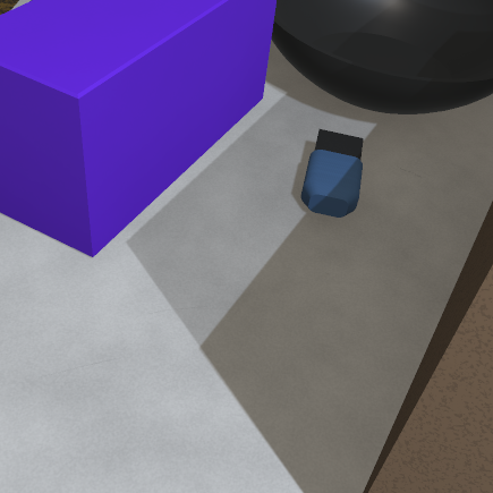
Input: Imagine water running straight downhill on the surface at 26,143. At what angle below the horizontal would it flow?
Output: about 90 deg
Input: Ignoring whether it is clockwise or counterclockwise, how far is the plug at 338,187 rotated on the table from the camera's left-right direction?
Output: about 79 deg
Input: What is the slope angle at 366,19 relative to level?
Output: about 37 deg
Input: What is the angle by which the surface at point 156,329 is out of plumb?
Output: about 90 deg
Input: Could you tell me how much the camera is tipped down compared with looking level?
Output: about 44 deg
